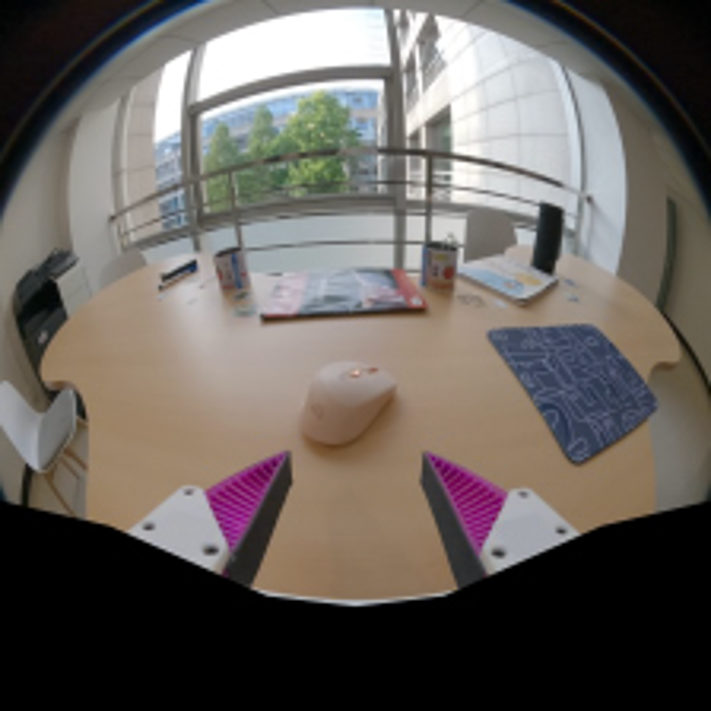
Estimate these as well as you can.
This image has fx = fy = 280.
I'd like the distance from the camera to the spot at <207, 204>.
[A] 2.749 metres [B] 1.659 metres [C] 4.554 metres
[B] 1.659 metres
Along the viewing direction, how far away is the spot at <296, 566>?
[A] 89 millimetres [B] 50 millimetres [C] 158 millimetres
[C] 158 millimetres
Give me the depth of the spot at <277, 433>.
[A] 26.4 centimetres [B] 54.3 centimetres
[A] 26.4 centimetres
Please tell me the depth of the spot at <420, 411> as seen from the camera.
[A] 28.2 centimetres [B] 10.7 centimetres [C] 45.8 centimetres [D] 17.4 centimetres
[A] 28.2 centimetres
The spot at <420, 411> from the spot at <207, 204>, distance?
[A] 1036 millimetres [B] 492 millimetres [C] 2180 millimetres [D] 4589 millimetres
[C] 2180 millimetres
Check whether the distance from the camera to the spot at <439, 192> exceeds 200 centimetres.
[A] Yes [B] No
[B] No
